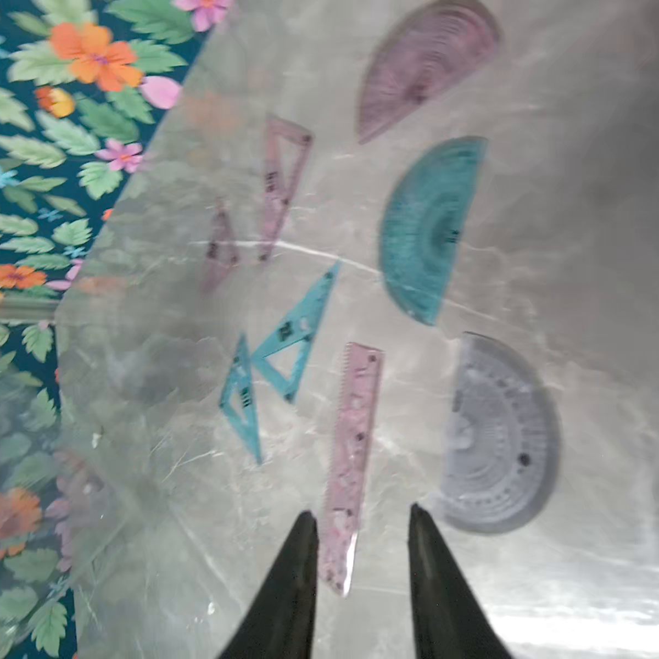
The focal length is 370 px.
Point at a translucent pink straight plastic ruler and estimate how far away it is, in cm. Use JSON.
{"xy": [341, 520], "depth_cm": 25.9}
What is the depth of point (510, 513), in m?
0.187
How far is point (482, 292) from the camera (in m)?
0.203
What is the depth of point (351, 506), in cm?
25.4
